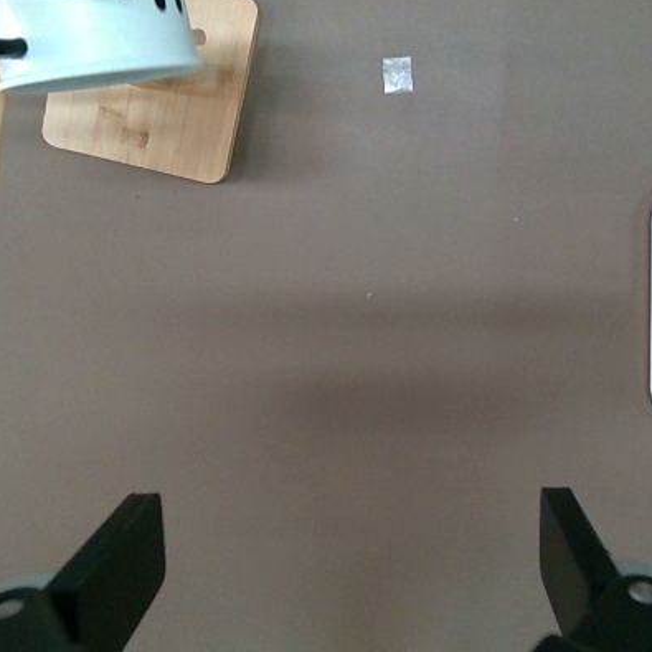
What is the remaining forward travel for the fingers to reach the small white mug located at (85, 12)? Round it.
0.10m or so.
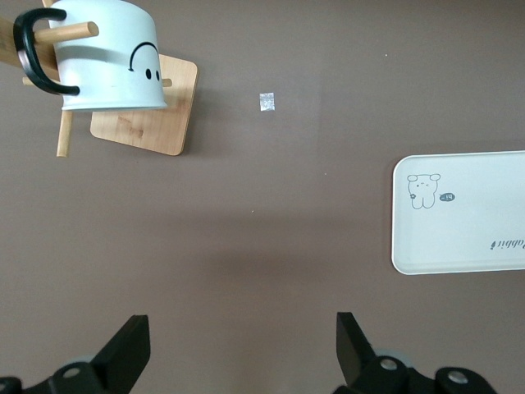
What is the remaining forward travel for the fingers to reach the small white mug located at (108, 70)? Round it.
0.10m or so.
